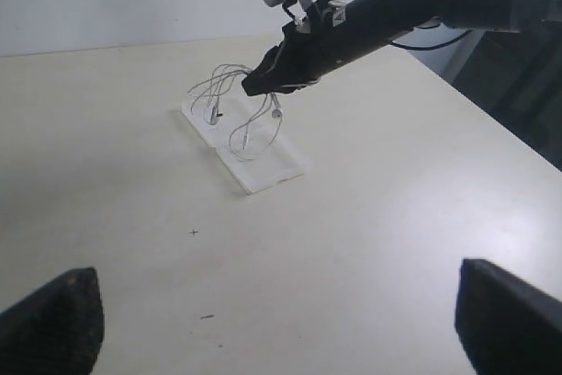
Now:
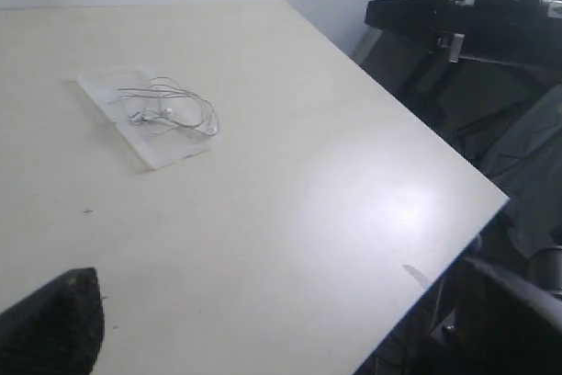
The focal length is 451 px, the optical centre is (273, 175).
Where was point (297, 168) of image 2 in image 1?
[391, 193]
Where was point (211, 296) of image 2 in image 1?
[307, 321]
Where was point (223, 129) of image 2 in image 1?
[315, 153]
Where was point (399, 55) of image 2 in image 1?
[494, 71]
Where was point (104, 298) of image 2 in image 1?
[207, 316]
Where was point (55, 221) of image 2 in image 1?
[164, 241]
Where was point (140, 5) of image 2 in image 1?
[236, 36]
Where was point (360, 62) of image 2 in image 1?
[451, 79]
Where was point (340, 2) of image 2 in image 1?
hidden
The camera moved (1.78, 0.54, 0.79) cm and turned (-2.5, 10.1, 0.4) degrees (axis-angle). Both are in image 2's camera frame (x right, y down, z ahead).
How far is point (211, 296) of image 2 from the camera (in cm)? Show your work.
Match in image 1: (307, 321)
Lens distortion: small
Corrected for the turn = (307, 321) rotated by (2.5, -10.1, -0.4) degrees = (228, 300)
Shift in x = 228 - 211 = 17 px
Pixels from centre = 228 - 273 = -45 px
Depth = (focal length * move right - pixels from centre * move ahead) / shift = (451 * 1.78 - (-45) * 0.79) / 17 = (802.78 - (-35.55)) / 17 = 838.33 / 17 = 49.3 cm
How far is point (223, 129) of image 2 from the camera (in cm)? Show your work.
Match in image 1: (315, 153)
Lens distortion: small
Corrected for the turn = (315, 153) rotated by (2.5, -10.1, -0.4) degrees = (235, 133)
Shift in x = 235 - 223 = 12 px
Pixels from centre = 235 - 273 = -38 px
Depth = (focal length * move right - pixels from centre * move ahead) / shift = (451 * 1.78 - (-38) * 0.79) / 12 = (802.78 - (-30.02)) / 12 = 832.8 / 12 = 69.4 cm
